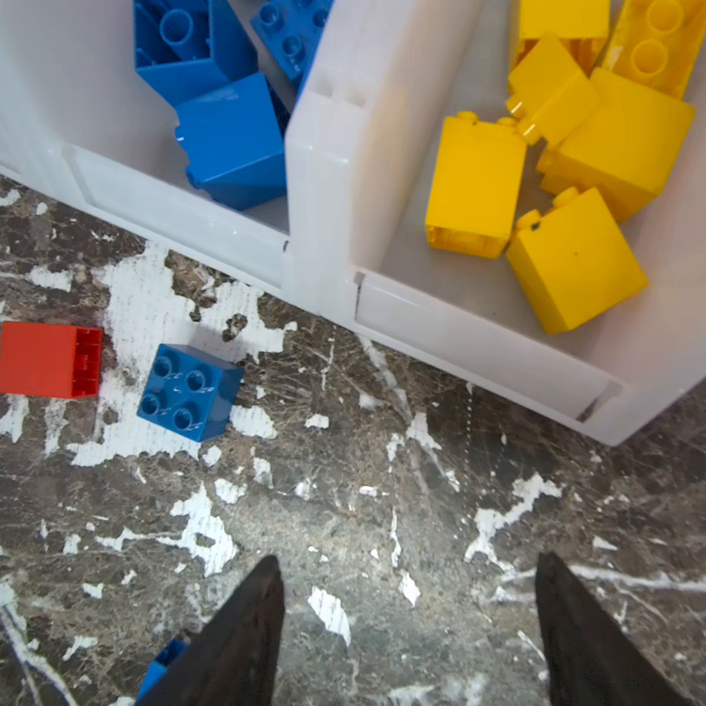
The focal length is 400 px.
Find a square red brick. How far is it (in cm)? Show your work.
Pixel: (47, 361)
Endpoints: (47, 397), (53, 324)
Apparent size = √((53 - 47)² + (397 - 324)²) = 73 px
Physical size ≈ 3.2 cm
Distance = focal length × physical size / apparent size = 400 × 3.2 / 73 = 17.5 cm
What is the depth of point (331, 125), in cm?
10.8
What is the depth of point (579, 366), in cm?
13.3
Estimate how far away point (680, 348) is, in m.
0.110
